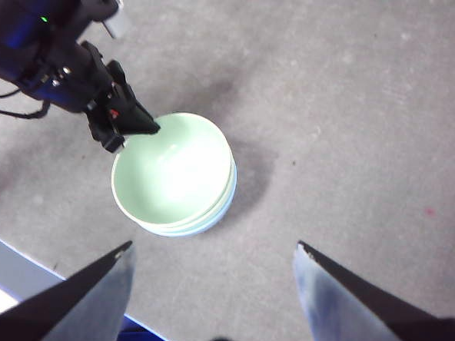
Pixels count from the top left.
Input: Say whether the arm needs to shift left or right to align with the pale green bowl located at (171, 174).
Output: Left
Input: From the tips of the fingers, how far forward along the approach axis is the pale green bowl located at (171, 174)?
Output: 28.7cm
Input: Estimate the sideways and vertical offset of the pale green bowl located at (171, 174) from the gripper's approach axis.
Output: Left 5.4cm and down 7.3cm
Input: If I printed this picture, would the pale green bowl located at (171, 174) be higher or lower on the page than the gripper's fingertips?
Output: Higher
